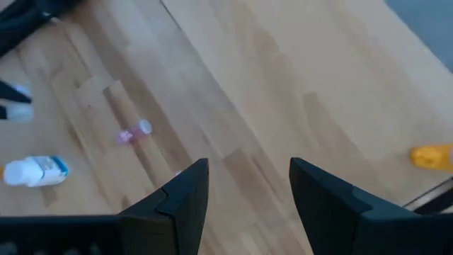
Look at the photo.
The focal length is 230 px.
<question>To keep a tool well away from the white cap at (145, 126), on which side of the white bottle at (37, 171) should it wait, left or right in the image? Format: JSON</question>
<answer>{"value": "left"}</answer>
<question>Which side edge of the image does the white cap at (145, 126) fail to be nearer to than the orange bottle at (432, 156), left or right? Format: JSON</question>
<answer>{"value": "right"}</answer>
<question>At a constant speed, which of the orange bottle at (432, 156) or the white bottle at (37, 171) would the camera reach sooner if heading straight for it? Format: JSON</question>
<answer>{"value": "the orange bottle"}</answer>
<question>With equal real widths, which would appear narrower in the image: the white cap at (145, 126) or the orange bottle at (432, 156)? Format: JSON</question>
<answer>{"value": "the white cap"}</answer>
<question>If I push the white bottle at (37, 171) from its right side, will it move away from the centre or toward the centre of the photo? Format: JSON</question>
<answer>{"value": "away from the centre"}</answer>
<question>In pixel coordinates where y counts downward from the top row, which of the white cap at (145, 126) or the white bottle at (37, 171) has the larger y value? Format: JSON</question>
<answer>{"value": "the white bottle"}</answer>
